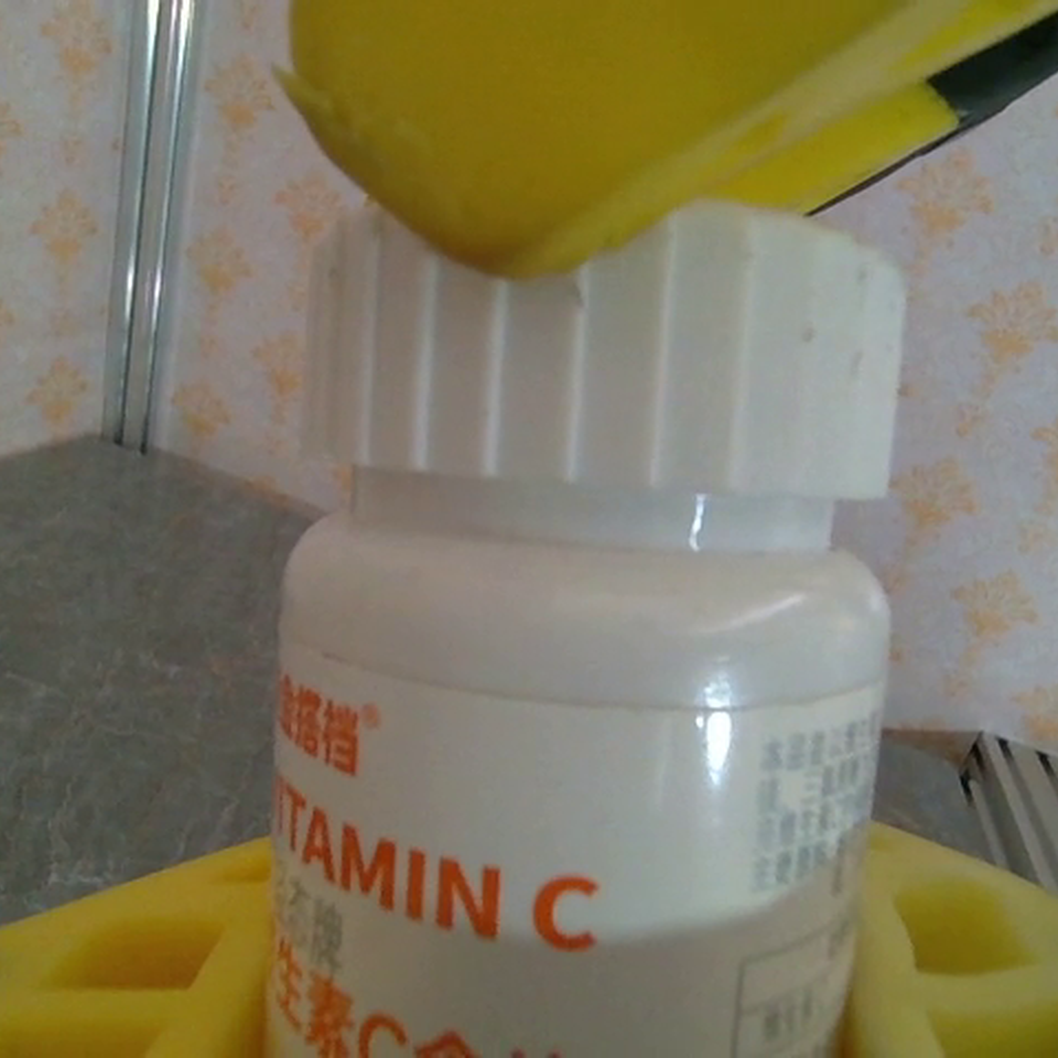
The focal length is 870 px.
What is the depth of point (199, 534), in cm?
60.0
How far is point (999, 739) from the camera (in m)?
0.64
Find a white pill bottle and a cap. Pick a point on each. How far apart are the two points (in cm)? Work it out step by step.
White pill bottle: pixel (585, 644), depth: about 5.2 cm
Cap: pixel (717, 353), depth: about 5.3 cm
Difference in the image plane: about 1.9 cm
Depth difference = 5.3 - 5.2 = 0.1 cm
Distance = sqrt(difference in the image plane^2 + depth difference^2) = sqrt(1.9^2 + 0.1^2) = 1.9 cm
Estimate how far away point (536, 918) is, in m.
0.05
